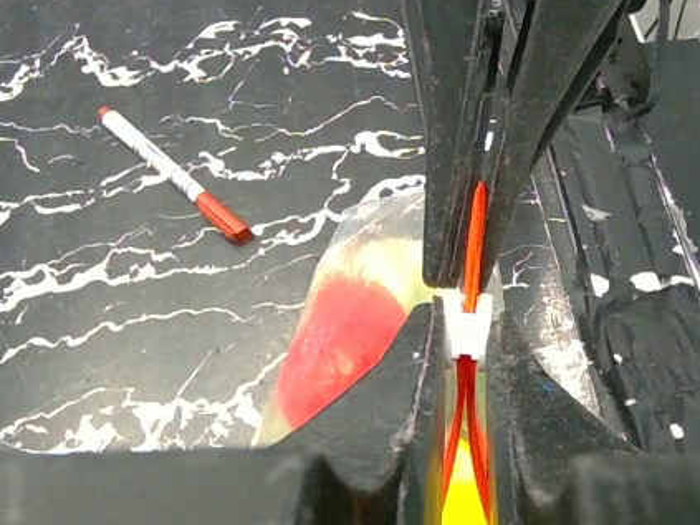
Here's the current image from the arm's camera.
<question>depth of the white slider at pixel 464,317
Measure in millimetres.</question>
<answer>roughly 139 mm</answer>
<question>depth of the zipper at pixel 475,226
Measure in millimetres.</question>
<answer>roughly 142 mm</answer>
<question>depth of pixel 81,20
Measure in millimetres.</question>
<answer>roughly 549 mm</answer>
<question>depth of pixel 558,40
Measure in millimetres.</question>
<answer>roughly 122 mm</answer>
